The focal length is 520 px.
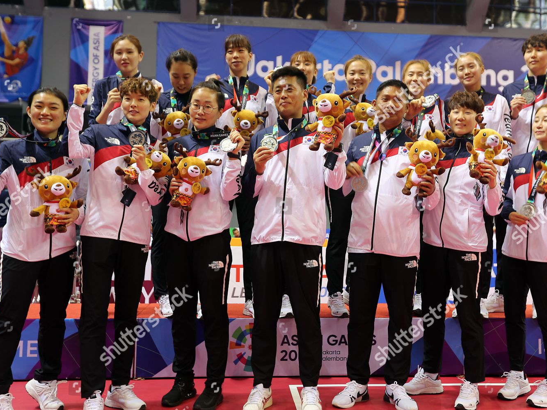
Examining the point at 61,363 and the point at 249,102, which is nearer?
the point at 61,363

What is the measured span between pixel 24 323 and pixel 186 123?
6.20 ft

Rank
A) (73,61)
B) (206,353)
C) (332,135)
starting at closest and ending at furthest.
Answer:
(332,135) < (206,353) < (73,61)

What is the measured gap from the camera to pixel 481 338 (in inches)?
150

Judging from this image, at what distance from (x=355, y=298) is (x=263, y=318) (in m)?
0.70

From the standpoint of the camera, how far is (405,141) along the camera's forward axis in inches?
151

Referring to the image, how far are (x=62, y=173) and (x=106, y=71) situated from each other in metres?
10.0

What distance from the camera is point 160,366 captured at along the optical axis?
4377 millimetres

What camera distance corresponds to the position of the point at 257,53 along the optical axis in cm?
1286

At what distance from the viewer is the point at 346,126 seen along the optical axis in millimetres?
4499

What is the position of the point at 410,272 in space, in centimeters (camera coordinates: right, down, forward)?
(99, 48, 372)

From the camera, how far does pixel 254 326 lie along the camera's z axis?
3650mm

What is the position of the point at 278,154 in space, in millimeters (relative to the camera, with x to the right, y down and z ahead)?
(39, -359, 3703)

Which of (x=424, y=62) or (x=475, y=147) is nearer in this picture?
(x=475, y=147)

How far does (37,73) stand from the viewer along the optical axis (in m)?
13.2

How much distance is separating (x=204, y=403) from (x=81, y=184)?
71.4 inches

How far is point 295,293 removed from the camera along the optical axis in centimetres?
358

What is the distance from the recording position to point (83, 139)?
3.67 m

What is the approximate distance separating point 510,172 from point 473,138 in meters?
0.57

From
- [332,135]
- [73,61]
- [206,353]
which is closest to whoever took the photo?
[332,135]

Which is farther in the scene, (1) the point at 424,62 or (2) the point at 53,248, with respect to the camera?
(1) the point at 424,62

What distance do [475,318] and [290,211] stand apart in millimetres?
1619

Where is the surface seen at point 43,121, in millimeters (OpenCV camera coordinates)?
(-1590, -581, 3628)
